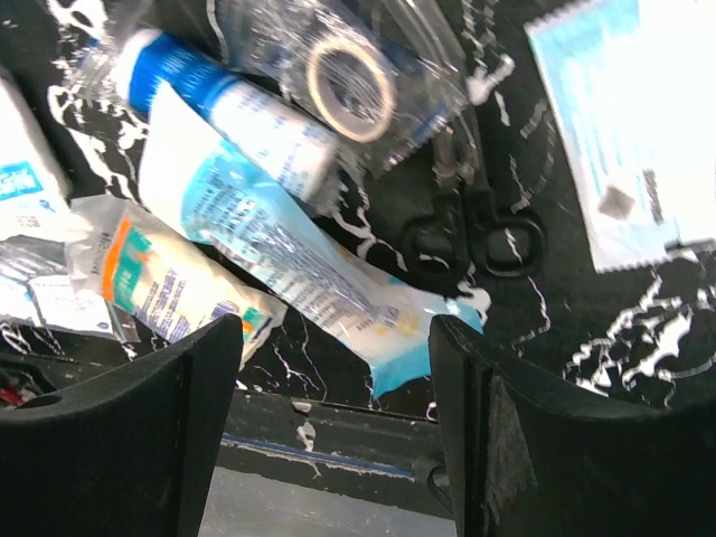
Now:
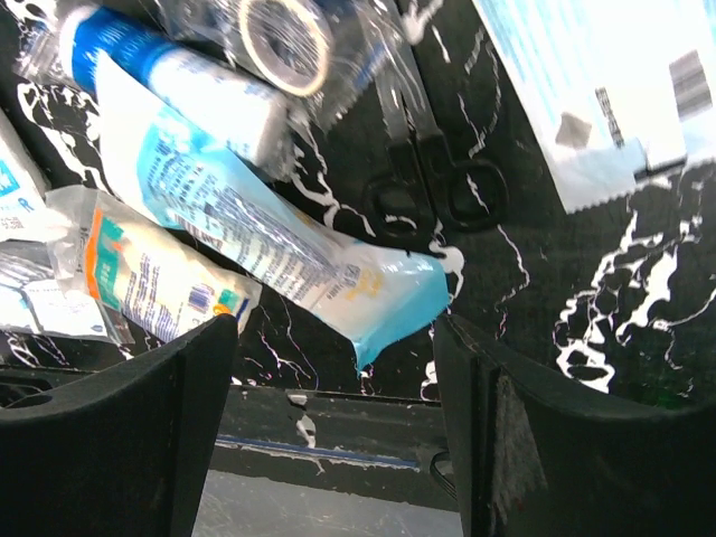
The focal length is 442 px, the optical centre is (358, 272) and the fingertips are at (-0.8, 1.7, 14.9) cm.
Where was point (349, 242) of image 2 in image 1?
[386, 280]
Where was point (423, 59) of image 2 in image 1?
[482, 121]
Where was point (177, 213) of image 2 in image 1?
[213, 234]
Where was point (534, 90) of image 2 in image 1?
[586, 163]
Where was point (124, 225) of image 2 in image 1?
[152, 237]
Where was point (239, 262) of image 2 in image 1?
[269, 284]
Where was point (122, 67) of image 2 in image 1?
[183, 99]
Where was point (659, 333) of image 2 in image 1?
[662, 383]
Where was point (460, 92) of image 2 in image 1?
[513, 154]
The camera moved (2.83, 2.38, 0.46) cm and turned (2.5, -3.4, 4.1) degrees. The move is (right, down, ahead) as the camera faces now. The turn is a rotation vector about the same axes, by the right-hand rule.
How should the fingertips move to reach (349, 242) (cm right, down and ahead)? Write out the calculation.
Same point in image 1: (386, 280)
Lens distortion: small
Without the rotation = (386, 280) rotated by (-2.5, 3.4, -4.1) degrees = (414, 296)
Parallax in x = 414 − 349 = 65 px
Pixels from centre = 414 − 358 = 56 px
Depth = (focal length × move right − pixels from centre × move ahead) / parallax = (442 × 2.83 − 56 × 0.46) / 65 = (1250.86 − 25.76) / 65 = 1225.1 / 65 = 18.8 cm
Right of the camera = (x − centre x) × depth / focal length = (349 − 358) × 18.8 / 442 = -0.4 cm
Down from the camera = (y − centre y) × depth / focal length = (242 − 272) × 18.8 / 442 = -1.3 cm
From the fingertips = (right, down, depth) − fingertips = (-0.4, -1.3, 18.8) − (-0.8, 1.7, 14.9) = (0.4, -3.0, 3.9) cm
Between the fingers? no
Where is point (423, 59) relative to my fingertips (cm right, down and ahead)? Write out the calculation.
Same point in image 1: (482, 121)
Lens distortion: small
Without the rotation = (482, 121) rotated by (-2.5, 3.4, -4.1) degrees = (498, 130)
Parallax in x = 498 − 423 = 75 px
Pixels from centre = 498 − 358 = 140 px
Depth = (focal length × move right − pixels from centre × move ahead) / parallax = (442 × 2.83 − 140 × 0.46) / 75 = (1250.86 − 64.4) / 75 = 1186.46 / 75 = 15.8 cm
Right of the camera = (x − centre x) × depth / focal length = (423 − 358) × 15.8 / 442 = 2.3 cm
Down from the camera = (y − centre y) × depth / focal length = (59 − 272) × 15.8 / 442 = -7.6 cm
From the fingertips = (right, down, depth) − fingertips = (2.3, -7.6, 15.8) − (-0.8, 1.7, 14.9) = (3.1, -9.3, 0.9) cm
Between the fingers? no
